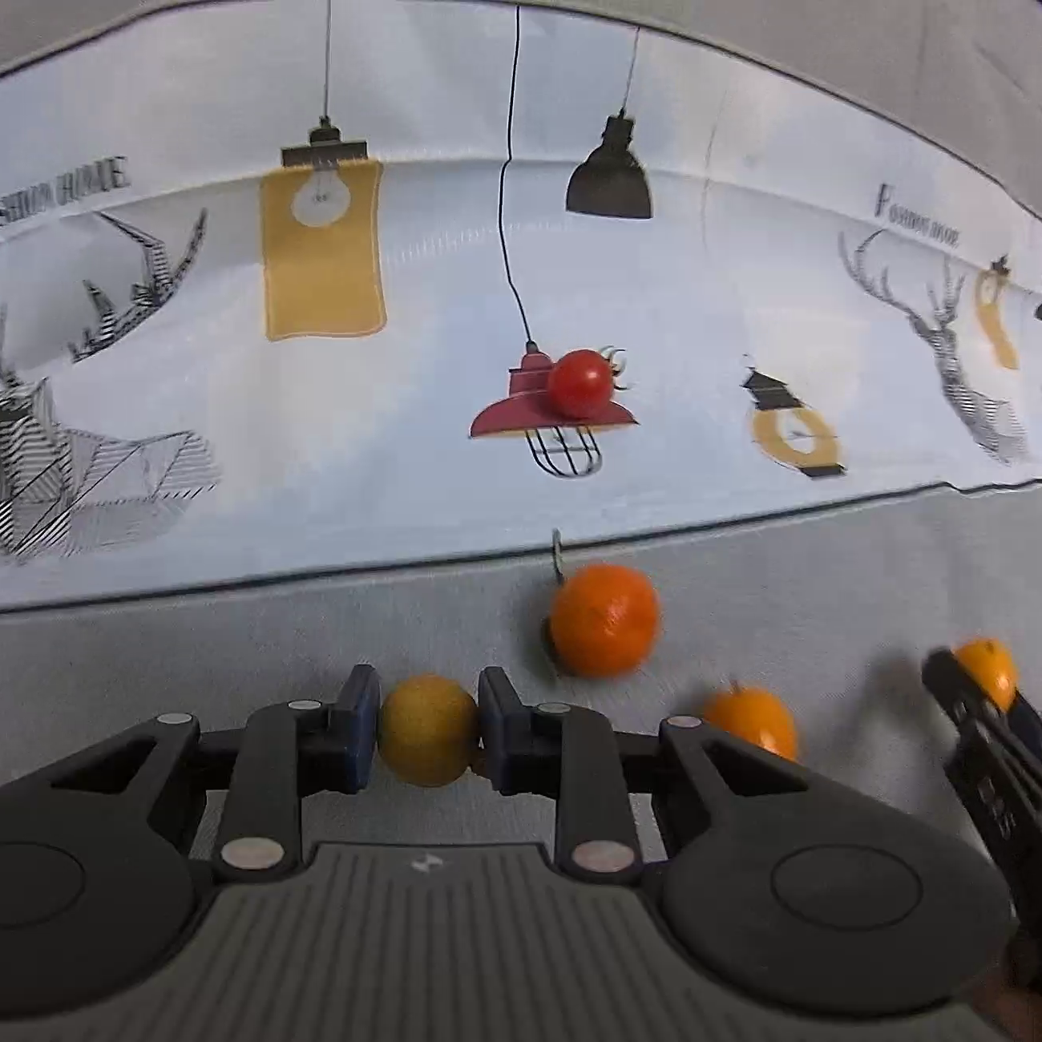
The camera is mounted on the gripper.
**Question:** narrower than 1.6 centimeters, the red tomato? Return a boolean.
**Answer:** False

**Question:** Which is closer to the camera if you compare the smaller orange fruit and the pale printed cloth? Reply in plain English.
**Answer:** Looks like the smaller orange fruit.

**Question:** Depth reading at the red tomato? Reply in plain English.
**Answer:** Looks like 25.6 centimeters.

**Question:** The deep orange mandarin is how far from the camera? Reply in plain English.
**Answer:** Roughly 18.5 centimeters from the viewpoint.

